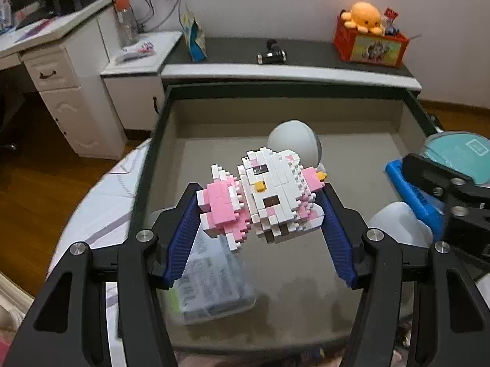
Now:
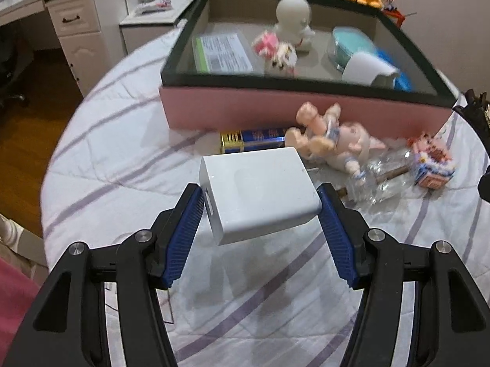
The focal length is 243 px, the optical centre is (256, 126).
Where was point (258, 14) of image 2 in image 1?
[244, 120]
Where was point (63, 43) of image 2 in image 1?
[44, 98]
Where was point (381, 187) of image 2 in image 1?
out of view
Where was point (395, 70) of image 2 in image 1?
hidden
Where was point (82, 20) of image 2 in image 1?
[59, 75]
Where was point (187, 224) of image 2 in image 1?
on the gripper
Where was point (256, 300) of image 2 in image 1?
out of view
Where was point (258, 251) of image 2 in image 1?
out of view
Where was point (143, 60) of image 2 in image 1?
[99, 220]
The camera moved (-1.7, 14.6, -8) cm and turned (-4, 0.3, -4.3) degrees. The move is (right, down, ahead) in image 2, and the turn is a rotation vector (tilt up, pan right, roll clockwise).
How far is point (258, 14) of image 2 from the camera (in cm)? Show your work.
In image 1: (244, 120)
Lens distortion: too large to triangulate
Depth by eye ~ 34.9 cm
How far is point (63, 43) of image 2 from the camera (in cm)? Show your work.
In image 1: (44, 98)
Lens distortion: too large to triangulate
Depth by eye ~ 83.4 cm
